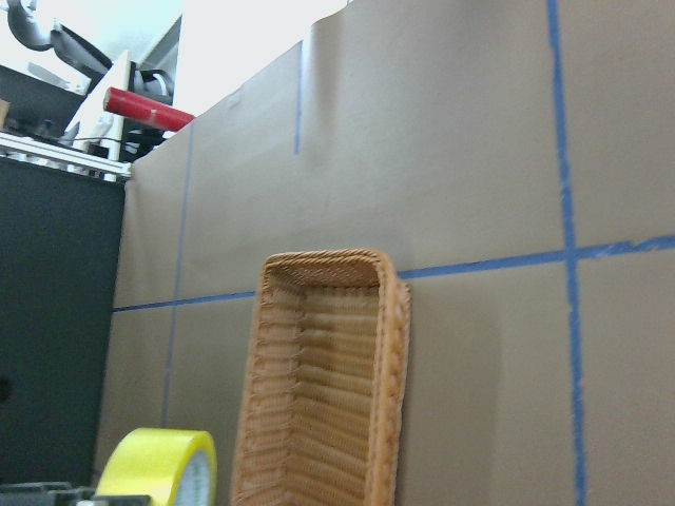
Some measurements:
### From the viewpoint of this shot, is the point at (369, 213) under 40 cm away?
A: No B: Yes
A

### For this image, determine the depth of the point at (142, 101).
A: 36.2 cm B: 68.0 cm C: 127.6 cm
C

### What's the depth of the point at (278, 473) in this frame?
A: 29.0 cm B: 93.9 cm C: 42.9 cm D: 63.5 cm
D

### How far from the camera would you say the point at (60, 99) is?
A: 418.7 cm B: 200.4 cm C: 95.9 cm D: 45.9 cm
B

